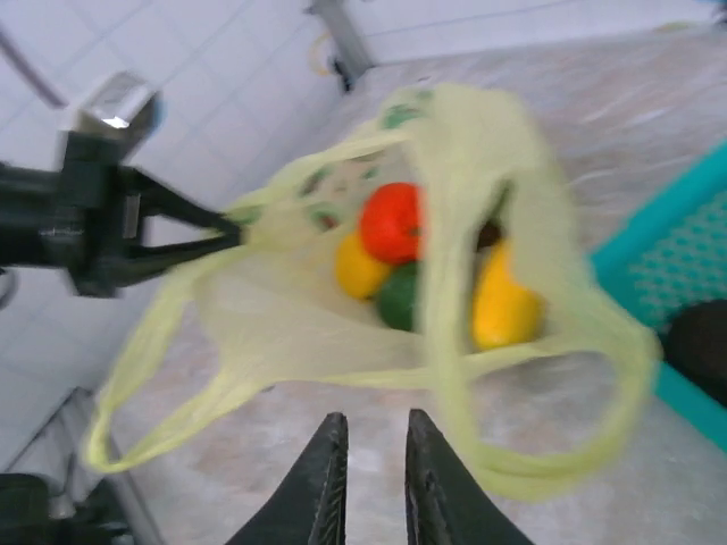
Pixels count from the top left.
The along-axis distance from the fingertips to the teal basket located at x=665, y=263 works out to 16.1cm.
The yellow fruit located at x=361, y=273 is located 31.3cm from the end effector's fingertips.
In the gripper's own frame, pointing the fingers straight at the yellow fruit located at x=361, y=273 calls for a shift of 1.1cm left and 10.5cm down.
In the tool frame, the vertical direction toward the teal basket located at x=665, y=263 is down.
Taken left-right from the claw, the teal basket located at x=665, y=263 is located 16.6cm right.
